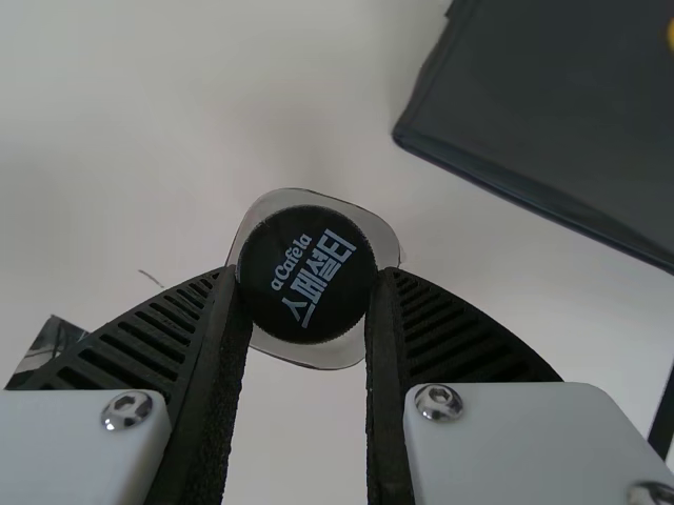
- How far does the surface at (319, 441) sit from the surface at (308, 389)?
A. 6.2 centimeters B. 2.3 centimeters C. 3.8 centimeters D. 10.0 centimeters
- C
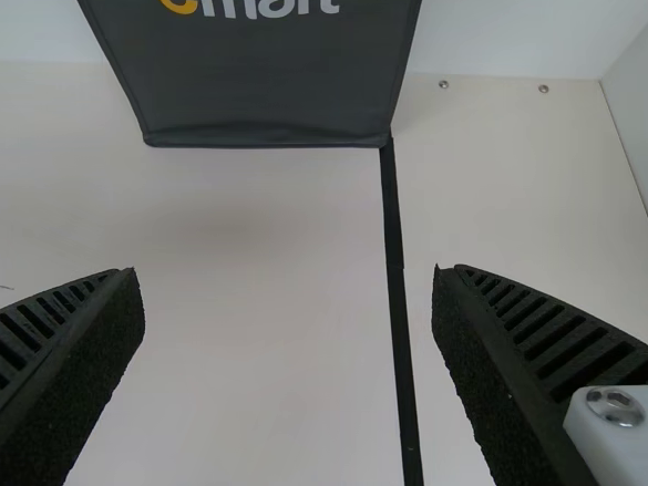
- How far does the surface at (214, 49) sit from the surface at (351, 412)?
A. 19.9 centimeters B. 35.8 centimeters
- B
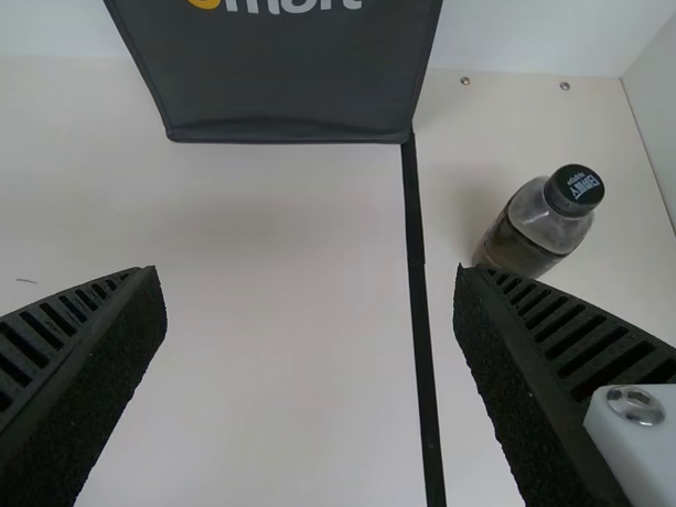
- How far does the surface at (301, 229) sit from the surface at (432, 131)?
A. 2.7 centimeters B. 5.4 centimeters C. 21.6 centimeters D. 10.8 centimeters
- C
